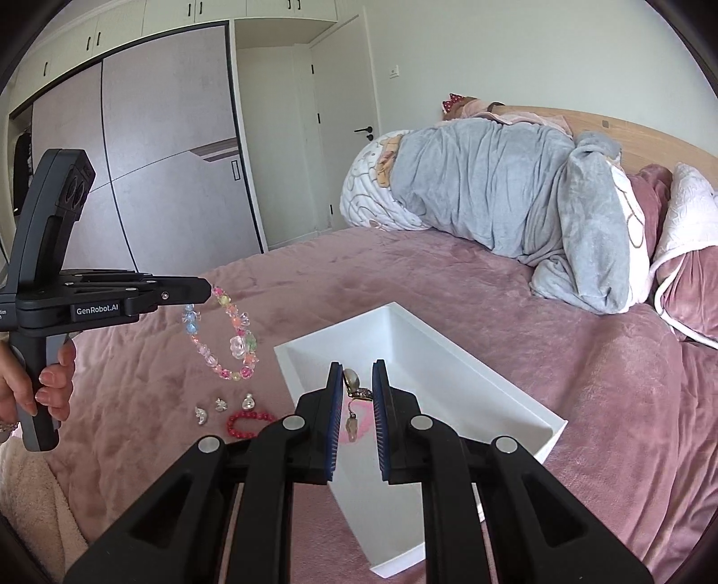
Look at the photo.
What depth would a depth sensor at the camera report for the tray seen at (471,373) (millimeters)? 255mm
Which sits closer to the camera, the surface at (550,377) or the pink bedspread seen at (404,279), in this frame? the surface at (550,377)
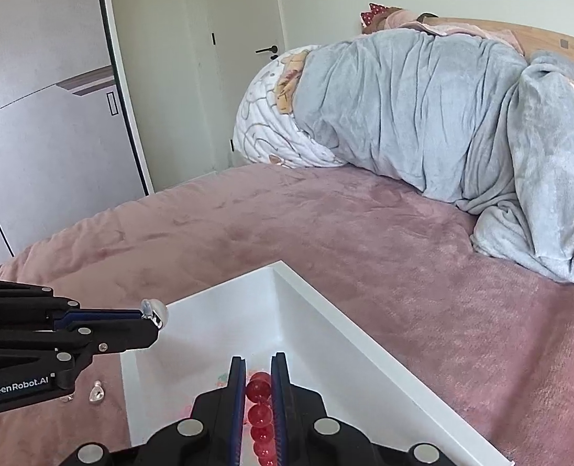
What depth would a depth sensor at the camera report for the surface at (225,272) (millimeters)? 512mm
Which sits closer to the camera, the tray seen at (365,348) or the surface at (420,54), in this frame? the tray seen at (365,348)
